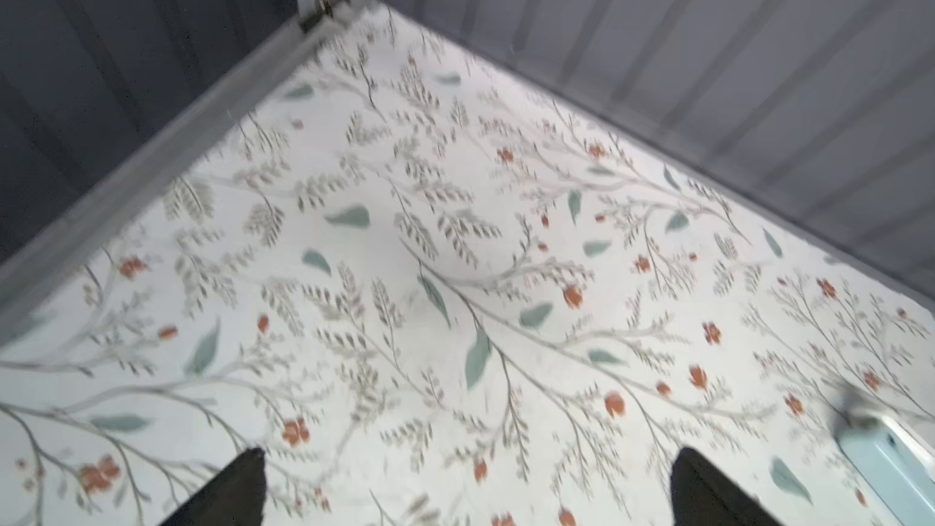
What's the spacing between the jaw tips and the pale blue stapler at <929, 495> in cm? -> 36.8 centimetres
